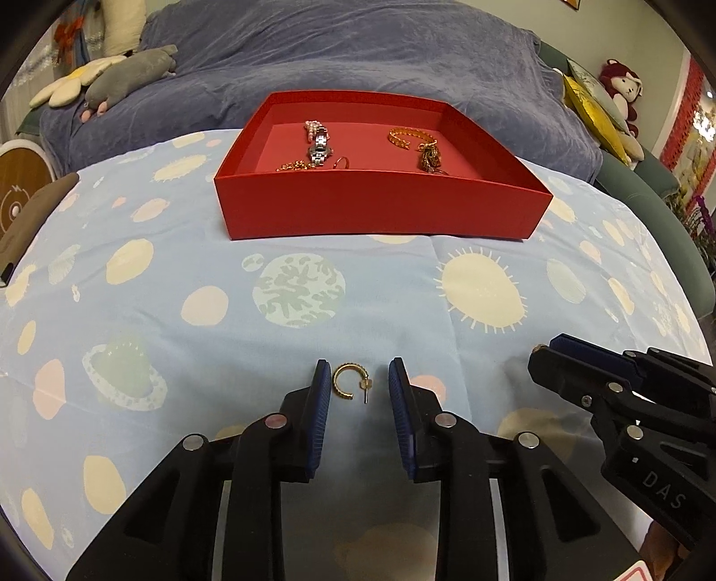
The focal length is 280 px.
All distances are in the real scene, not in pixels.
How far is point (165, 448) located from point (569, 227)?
402 mm

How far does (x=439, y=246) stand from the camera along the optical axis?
187 mm

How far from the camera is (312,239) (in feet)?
0.582

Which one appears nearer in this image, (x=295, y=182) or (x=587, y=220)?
(x=295, y=182)

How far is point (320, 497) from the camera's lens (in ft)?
0.304

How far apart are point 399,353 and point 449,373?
0.028 metres

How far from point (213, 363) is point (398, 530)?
0.116 meters

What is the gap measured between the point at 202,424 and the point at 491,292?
18.3cm

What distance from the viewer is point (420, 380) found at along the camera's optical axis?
0.427 ft

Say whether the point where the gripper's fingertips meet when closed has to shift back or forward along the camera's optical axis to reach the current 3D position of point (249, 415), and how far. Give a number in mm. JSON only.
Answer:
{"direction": "back", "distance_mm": 21}

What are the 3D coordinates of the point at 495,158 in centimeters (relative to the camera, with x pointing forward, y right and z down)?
(23.0, 13.7, -14.4)

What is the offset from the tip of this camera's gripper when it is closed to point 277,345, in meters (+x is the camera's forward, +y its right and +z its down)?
(0.001, -0.040, -0.013)

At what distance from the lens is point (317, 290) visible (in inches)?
6.04

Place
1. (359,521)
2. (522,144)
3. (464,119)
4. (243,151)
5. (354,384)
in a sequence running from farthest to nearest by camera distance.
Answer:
(522,144) > (464,119) > (243,151) > (354,384) > (359,521)

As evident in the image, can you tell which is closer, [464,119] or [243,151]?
[243,151]

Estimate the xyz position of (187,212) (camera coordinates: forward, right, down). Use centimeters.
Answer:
(18.4, -13.9, -7.1)

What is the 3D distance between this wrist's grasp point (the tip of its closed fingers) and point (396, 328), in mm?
32

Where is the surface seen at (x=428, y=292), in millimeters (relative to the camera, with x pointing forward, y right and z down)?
(162, 41, -5)

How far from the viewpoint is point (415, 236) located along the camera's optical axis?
19.1cm

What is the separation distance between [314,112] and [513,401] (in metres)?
0.371

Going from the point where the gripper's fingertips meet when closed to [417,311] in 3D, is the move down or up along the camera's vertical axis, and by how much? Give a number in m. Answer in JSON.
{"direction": "up", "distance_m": 0.029}

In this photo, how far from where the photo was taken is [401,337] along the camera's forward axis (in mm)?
143

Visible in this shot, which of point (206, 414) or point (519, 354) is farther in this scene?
point (519, 354)

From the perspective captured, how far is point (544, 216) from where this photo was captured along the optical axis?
0.816ft

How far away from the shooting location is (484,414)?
0.121 metres

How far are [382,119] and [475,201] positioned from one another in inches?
9.22

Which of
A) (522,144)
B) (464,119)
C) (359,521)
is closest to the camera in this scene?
(359,521)
